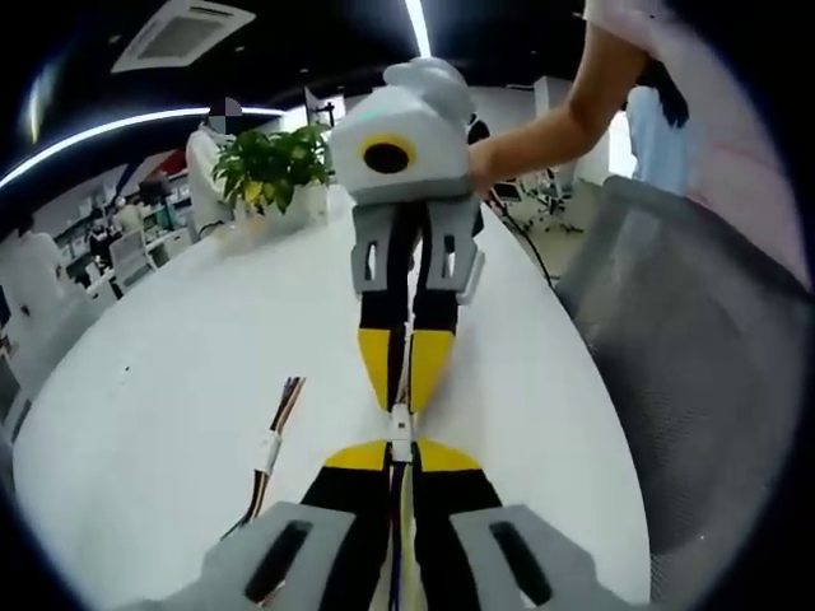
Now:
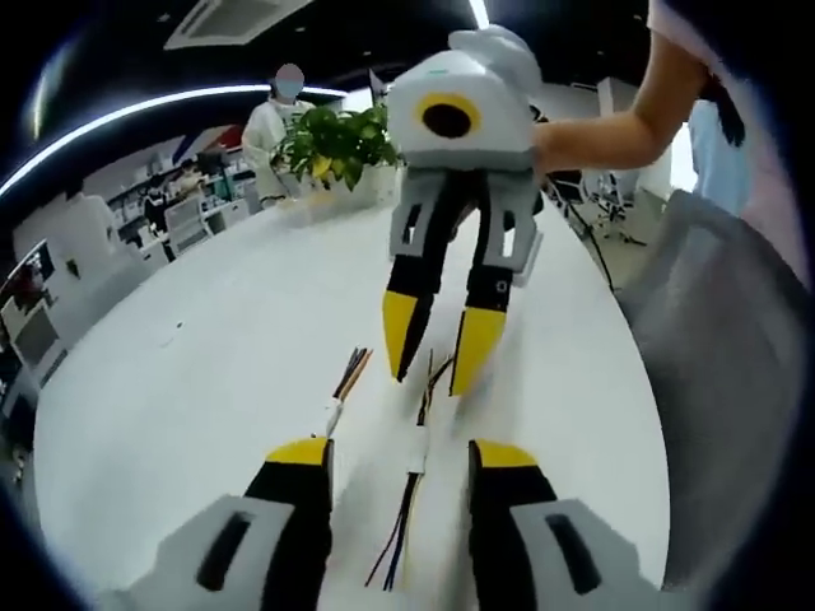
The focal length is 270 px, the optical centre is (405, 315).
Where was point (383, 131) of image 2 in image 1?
[315, 151]
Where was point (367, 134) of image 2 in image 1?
[297, 154]
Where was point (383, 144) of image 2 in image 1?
[314, 163]
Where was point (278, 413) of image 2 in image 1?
[225, 449]
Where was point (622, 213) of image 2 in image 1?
[561, 204]
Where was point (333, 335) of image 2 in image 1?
[269, 365]
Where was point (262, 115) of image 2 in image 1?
[198, 142]
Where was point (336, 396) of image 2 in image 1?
[273, 428]
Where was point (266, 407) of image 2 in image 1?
[215, 445]
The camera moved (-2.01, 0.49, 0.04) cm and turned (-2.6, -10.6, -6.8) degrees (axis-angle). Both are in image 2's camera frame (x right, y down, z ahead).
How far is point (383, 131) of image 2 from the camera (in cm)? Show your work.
In image 1: (315, 151)
Lens distortion: too large to triangulate
Depth by eye ≈ 57.8 cm
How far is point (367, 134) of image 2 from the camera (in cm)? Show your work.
In image 1: (297, 154)
Lens distortion: too large to triangulate
Depth by eye ≈ 56.5 cm
